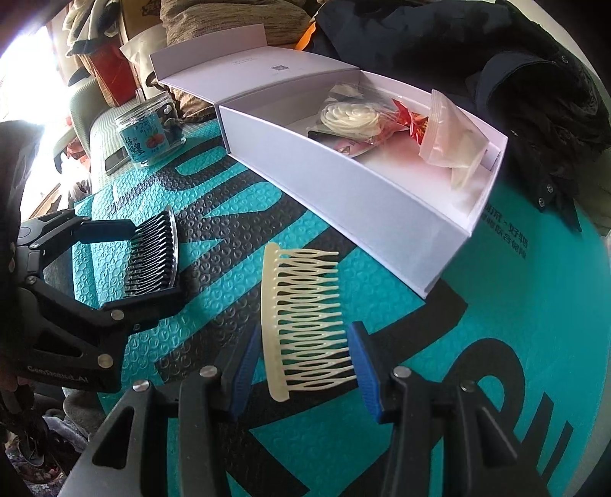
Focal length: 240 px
Prompt: Between the zip bag at <455, 142> and the white rosette at <353, 118>, which is further from where the shot was taken?
Response: The white rosette

Prompt: Need depth of the cream hair comb at <302, 325> from the camera. (in inches)
Response: 5.0 inches

Prompt: Which has more distance from the camera: pixel <400, 134> or pixel <200, 337>?
Response: Pixel <400, 134>

Prompt: Tell me the distance from the viewpoint to pixel <197, 245>. (in inches)
Response: 6.3 inches

